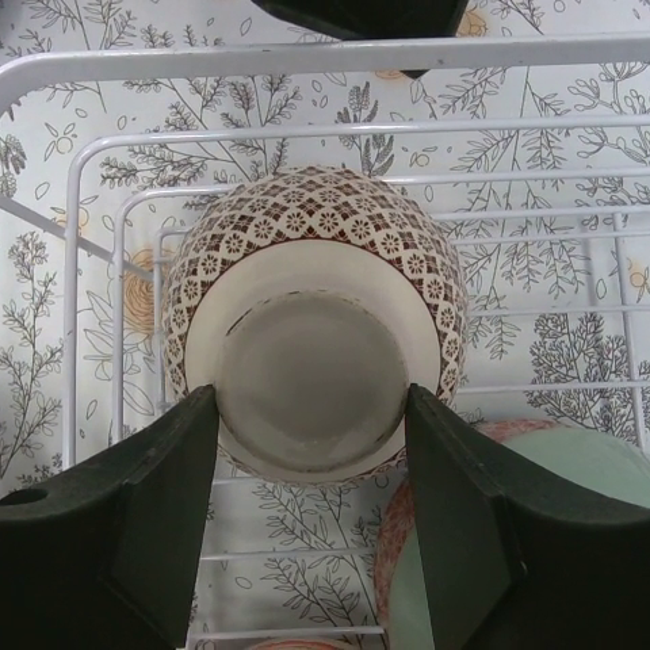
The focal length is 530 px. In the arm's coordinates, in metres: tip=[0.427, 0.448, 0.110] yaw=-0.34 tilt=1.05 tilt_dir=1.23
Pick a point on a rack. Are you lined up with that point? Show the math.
Rack: pixel (29, 73)
Where the gripper would land if lowered straight down: (312, 399)
Gap right in the image ≈ -0.072 m
Gap up in the image ≈ 0.080 m
Image right, in the arm's axes = (cos(yaw), sin(yaw)) = (cos(-0.34), sin(-0.34)) = (0.943, -0.333)
Image up, in the arm's axes = (-sin(yaw), cos(yaw)) = (0.333, 0.943)
Move = gap right · image right + gap up · image up = -0.072 · (0.943, -0.333) + 0.080 · (0.333, 0.943) = (-0.041, 0.099) m
Target = tip + move = (0.427, 0.448) + (-0.041, 0.099) = (0.386, 0.547) m
Length of the move = √((-0.041)² + 0.099²) = 0.107 m
Lined up (within 0.02 m)? 0.107 ≥ 0.02, so no
